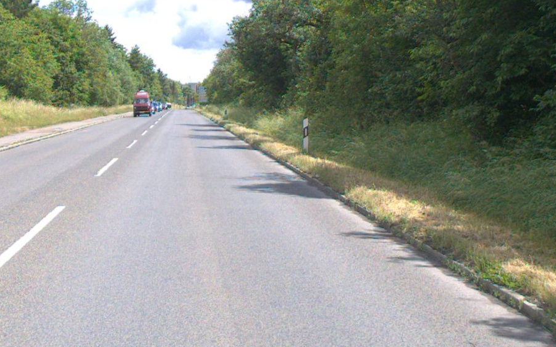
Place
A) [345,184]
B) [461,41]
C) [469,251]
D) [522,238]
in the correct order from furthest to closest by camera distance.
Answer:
[461,41], [345,184], [522,238], [469,251]

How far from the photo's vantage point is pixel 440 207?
14139 millimetres

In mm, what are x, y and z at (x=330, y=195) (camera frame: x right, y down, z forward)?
(895, 348, 17170)

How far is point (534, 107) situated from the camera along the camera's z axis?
21.2 m

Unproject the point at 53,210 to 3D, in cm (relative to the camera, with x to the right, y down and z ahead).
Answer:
(-319, 50, 1405)

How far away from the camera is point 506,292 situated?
8301 mm

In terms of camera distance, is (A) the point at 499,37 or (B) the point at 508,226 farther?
(A) the point at 499,37

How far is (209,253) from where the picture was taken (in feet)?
33.7

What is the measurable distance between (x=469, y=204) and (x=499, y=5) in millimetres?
5849

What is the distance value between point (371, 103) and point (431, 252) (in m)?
25.1

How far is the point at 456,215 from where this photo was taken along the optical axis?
41.4ft

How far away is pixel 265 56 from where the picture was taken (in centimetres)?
6212

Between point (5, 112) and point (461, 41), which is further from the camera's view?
point (5, 112)

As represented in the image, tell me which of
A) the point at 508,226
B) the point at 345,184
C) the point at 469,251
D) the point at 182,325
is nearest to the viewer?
the point at 182,325

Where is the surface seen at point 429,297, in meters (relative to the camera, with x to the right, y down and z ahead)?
(1.20, 0.94, 8.11)

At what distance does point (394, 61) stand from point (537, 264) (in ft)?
77.9

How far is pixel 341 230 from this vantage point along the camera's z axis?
12.3m

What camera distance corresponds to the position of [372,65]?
111 ft

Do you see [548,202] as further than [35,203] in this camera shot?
No

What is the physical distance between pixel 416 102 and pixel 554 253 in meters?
20.0

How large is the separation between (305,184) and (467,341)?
12543 mm

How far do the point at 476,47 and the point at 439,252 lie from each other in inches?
368

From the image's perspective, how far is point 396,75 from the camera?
3125 cm
